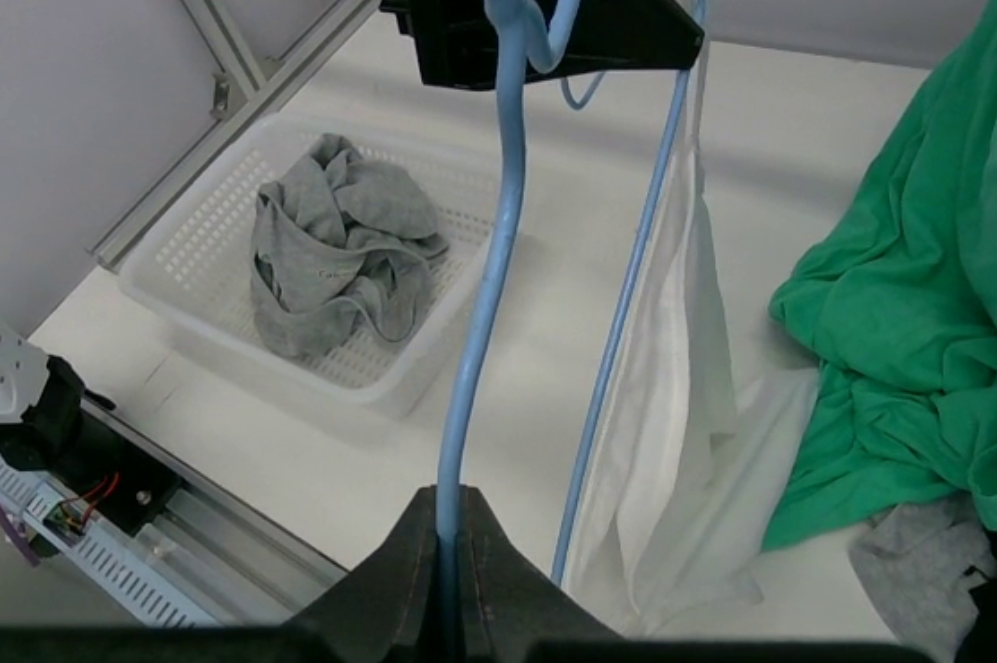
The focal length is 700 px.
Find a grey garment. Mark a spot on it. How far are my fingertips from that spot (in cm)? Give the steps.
Where the fingertips would meet: at (447, 498), depth ≈ 14.9 cm
Grey garment: at (346, 241), depth ≈ 64.8 cm
Forward = object depth - fingertip depth = 64.8 - 14.9 = 49.9 cm
Right of the fingertips ≈ -9.8 cm
Down from the fingertips ≈ -18.0 cm
Distance = sqrt(forward^2 + right^2 + down^2) = sqrt(49.9^2 + (-9.8)^2 + (-18.0)^2) = 53.9 cm
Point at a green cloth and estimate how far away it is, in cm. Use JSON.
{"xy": [908, 300], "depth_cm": 49.4}
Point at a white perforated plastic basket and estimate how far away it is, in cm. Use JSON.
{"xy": [187, 271], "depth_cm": 72.5}
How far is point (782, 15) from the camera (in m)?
0.757
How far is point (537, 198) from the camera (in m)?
0.732
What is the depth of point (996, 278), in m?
0.400
